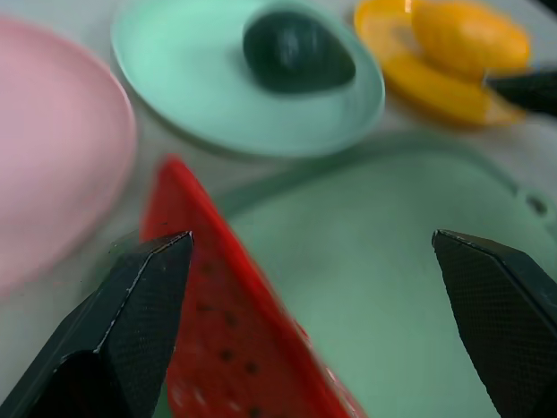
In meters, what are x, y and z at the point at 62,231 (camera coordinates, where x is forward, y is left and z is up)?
(0.173, 0.106, -0.011)

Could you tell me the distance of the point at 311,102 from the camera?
27.0 centimetres

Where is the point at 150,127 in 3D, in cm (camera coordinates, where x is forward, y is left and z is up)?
(22.1, 8.0, 5.1)

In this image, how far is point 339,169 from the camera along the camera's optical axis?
0.801 feet

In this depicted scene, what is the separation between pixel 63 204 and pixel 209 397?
5.05 inches

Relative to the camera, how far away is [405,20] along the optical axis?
14.81 inches

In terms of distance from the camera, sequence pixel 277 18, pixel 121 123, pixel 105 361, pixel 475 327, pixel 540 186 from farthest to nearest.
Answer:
pixel 540 186
pixel 277 18
pixel 121 123
pixel 475 327
pixel 105 361

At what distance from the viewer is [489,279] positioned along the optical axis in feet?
0.244

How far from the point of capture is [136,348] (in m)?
0.066

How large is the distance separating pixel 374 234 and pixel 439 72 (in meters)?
0.211

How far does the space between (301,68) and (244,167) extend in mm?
97

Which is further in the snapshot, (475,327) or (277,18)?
(277,18)

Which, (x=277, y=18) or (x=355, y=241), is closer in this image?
(x=355, y=241)

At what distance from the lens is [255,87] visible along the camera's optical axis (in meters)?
0.264

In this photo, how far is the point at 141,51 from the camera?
25.0cm

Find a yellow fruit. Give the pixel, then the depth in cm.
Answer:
(469, 36), 31.5 cm

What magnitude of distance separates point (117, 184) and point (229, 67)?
13.4cm

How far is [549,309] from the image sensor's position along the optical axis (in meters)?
0.060
